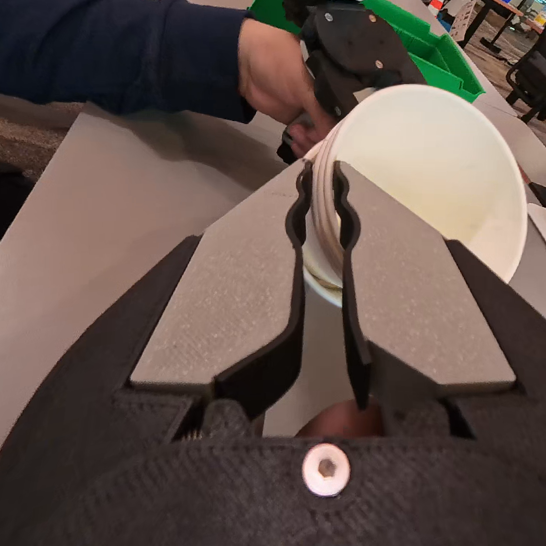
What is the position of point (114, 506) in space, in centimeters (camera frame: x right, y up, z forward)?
(-1.8, -2.6, 5.5)

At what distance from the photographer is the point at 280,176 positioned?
118mm

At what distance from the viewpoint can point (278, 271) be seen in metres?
0.09

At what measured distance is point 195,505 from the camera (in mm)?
54

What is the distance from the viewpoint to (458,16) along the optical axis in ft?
11.63

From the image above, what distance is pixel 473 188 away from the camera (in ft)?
0.50

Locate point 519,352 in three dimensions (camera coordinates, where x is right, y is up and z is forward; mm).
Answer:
(44, -14, 68)

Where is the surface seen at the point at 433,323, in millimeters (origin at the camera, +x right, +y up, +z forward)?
(31, -9, 74)

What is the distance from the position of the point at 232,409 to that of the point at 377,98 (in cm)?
11.8

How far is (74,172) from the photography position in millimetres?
270

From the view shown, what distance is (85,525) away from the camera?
0.05 m

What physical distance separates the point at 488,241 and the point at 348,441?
0.13m

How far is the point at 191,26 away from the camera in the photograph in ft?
0.88

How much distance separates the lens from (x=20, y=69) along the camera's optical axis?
290mm
